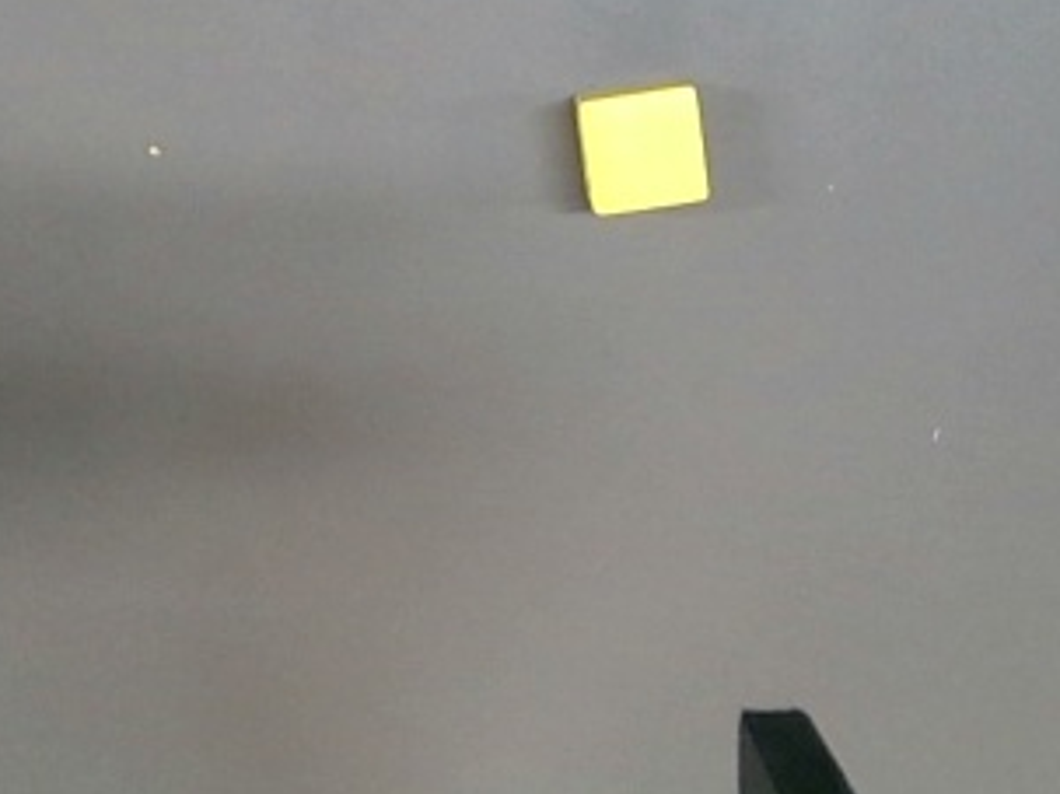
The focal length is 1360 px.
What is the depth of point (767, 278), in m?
0.631
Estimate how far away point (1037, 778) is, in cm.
67.1
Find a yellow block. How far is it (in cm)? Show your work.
Position in the image: (645, 162)
Edge pixels: (581, 157), (699, 142)
Apparent size = sqrt((699 - 581)^2 + (157 - 142)^2) = 119 px
Actual size: about 5.0 cm
Depth = focal length * actual size / apparent size = 1360 * 5.0 / 119 = 57.1 cm
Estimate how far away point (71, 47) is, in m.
0.626
